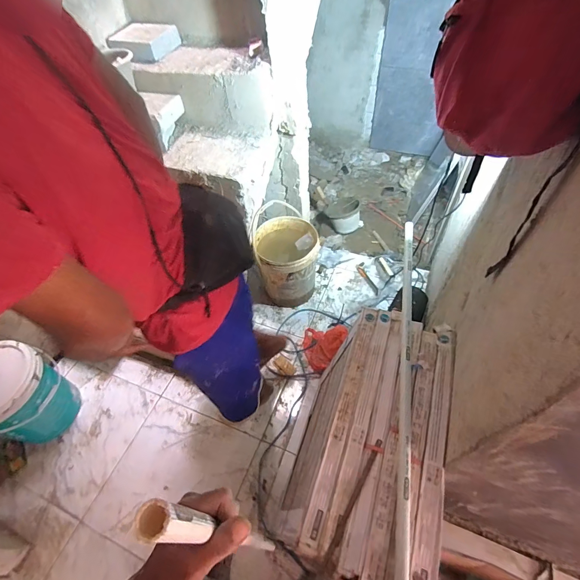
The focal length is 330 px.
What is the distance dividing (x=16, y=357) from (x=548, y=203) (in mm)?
1677

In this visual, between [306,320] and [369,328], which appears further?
[306,320]

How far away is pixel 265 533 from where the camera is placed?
1.191 meters

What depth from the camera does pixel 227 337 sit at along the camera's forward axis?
75.7cm

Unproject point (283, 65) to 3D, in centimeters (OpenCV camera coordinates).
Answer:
(-2.5, -90.8, 134.2)

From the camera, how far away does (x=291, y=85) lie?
1.418 metres

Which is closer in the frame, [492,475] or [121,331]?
[121,331]

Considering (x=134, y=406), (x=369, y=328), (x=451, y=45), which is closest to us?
(x=451, y=45)

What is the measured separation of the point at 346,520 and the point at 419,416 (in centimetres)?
28.2

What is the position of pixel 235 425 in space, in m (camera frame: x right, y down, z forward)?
(-0.233, 0.584, 1.425)

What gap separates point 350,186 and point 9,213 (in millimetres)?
2584

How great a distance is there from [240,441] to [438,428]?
0.873 m

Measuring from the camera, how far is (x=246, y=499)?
4.095 feet

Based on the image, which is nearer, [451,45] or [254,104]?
[451,45]

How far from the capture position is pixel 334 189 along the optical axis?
2.646m

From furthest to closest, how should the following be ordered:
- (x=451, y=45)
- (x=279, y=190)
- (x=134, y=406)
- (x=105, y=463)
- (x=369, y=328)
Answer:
(x=279, y=190), (x=134, y=406), (x=105, y=463), (x=369, y=328), (x=451, y=45)

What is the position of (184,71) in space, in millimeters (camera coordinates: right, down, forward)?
(-453, -941, 1429)

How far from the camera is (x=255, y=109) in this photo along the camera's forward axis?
55.02 inches

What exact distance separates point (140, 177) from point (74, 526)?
1.375 m

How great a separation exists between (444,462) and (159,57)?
1843mm

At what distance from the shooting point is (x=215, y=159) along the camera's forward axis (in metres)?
1.391

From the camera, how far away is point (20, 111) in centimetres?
34.0

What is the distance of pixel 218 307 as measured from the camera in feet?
2.133
